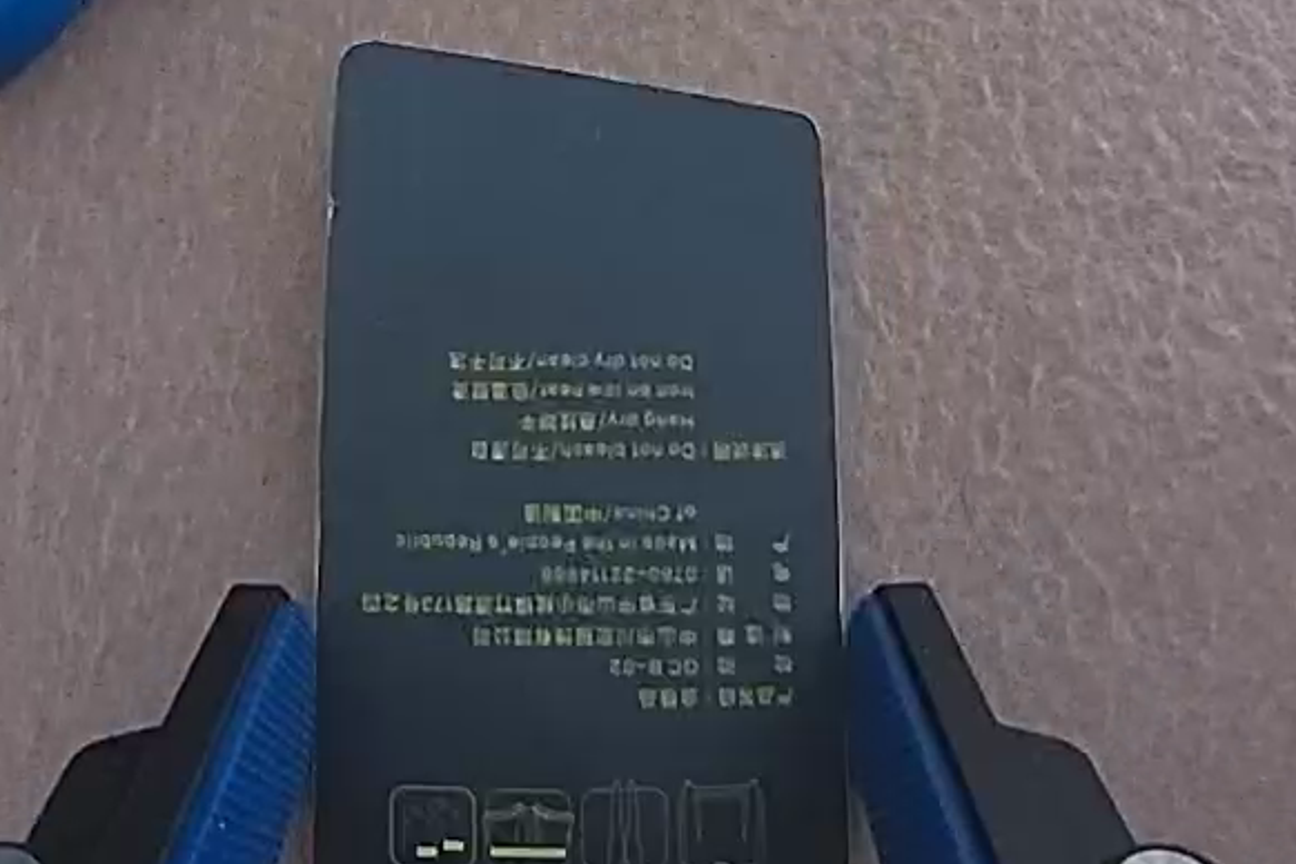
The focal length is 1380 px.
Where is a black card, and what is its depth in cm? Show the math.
Pixel: (584, 787)
Edges: (321, 547), (833, 547)
Apparent span = 833 - 321 = 512 px
Physical span ~ 4.8 cm
Distance = focal length * physical span / apparent span = 1380 * 4.8 / 512 = 12.9 cm
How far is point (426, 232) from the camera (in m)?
0.136
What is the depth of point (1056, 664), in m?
0.123
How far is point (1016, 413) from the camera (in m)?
0.131
